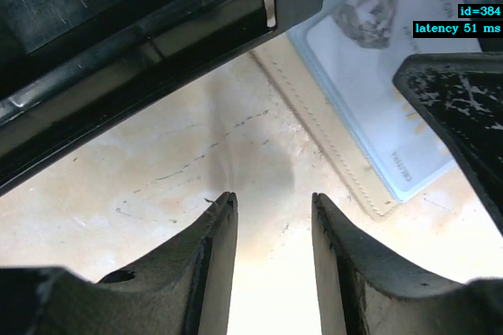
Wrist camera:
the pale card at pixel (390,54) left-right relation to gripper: right
